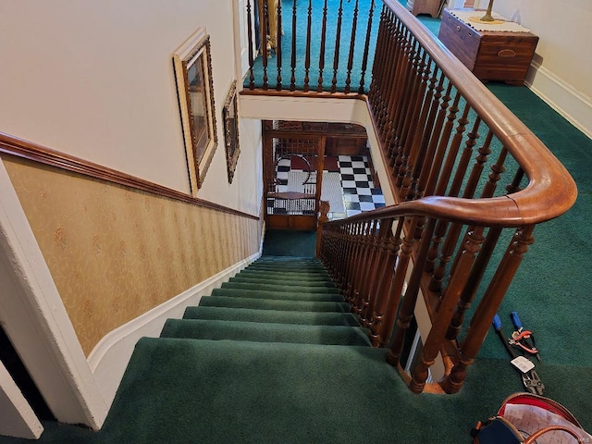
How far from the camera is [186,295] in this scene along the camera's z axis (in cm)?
231

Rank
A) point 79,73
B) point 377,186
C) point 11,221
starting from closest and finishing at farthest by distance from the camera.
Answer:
1. point 11,221
2. point 79,73
3. point 377,186

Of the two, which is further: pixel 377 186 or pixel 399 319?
pixel 377 186

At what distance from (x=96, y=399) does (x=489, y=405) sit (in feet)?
3.98

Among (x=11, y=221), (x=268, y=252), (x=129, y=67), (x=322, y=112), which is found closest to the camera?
(x=11, y=221)

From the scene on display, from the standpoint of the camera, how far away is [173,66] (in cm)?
202

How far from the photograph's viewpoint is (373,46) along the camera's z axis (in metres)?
5.09

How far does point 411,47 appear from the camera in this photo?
2.45 m

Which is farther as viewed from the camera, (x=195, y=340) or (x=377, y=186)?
(x=377, y=186)

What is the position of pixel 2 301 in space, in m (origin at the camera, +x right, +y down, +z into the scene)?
(-0.69, 0.19, 0.93)

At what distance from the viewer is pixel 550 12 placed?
137 inches

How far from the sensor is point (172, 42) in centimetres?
201

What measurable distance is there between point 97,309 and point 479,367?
1.30 m

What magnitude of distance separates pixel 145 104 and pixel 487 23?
12.0ft

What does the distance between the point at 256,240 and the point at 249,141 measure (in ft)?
5.45

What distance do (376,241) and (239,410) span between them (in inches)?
36.8

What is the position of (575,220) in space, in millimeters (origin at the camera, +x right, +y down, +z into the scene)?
(1601, -8, 2252)

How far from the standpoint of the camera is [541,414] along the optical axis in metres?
1.16

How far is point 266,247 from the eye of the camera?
747 cm

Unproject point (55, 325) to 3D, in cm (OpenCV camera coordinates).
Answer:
(-61, 26, 99)

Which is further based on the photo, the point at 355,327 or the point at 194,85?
the point at 194,85

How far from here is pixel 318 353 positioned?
4.72 ft

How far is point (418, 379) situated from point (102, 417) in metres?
0.99
